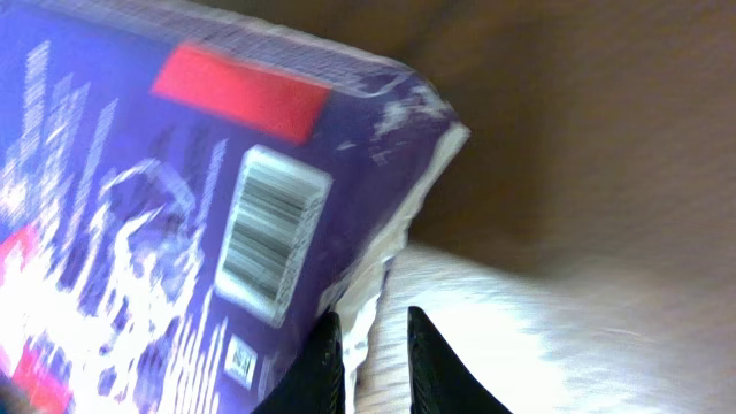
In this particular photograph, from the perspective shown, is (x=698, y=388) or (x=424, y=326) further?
(x=698, y=388)

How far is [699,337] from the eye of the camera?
103mm

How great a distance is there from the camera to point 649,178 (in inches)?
3.95

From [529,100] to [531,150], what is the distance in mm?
14

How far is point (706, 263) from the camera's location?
0.326 feet

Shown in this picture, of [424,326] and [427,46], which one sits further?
[427,46]

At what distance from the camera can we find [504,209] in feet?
0.37

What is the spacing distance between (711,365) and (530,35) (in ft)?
0.34

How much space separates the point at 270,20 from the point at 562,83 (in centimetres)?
9.6

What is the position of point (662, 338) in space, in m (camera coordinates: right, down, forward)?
(0.085, 0.038, 0.106)

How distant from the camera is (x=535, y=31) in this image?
103 mm

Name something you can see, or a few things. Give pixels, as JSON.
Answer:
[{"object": "purple package", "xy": [174, 231]}]

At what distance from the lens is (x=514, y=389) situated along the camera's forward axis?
4.80 inches

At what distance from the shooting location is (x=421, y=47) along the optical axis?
11.4cm

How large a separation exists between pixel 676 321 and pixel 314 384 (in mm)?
105

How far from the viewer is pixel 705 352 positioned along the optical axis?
0.10 m

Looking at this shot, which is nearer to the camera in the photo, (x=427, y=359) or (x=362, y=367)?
(x=427, y=359)

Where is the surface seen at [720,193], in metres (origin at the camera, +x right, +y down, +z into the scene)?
(0.092, -0.003, 0.096)
